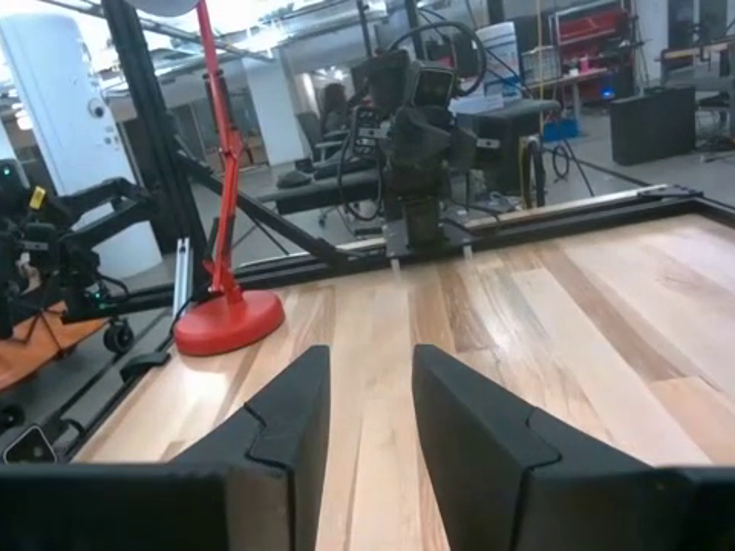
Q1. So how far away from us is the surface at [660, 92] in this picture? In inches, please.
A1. 165.8

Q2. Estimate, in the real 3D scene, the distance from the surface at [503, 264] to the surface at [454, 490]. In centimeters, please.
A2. 62.5

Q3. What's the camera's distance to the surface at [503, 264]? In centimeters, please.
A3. 68.5

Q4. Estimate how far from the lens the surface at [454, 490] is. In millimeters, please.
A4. 84

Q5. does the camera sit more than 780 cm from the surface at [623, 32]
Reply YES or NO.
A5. NO

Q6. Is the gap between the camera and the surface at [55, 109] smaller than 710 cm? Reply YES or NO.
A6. YES

